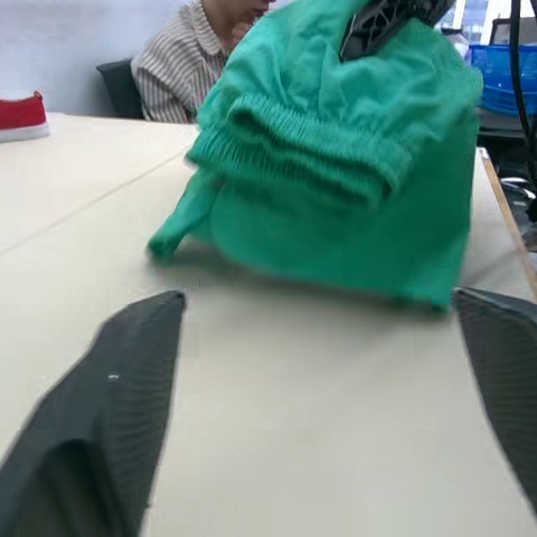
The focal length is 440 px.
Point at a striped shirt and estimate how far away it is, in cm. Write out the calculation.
Location: (182, 62)
Opposite edges: (143, 111), (215, 36)
Size in the image = √((215 − 143)² + (111 − 36)²) = 104 px
Real size ≈ 23.2 cm
Distance from the camera = focal length × real size / size in the image = 440 × 23.2 / 104 = 98.2 cm
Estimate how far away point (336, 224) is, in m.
0.26
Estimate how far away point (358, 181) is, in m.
0.24
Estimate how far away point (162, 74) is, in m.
0.96
